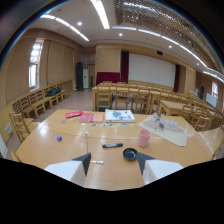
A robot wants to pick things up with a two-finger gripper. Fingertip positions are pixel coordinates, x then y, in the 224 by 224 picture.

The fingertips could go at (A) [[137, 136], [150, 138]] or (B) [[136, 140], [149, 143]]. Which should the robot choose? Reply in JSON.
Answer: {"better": "A", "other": "misses"}

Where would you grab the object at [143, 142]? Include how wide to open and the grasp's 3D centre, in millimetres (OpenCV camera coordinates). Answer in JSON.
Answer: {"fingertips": [[137, 136], [149, 140]], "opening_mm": 89, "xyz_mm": [201, 165, 517]}

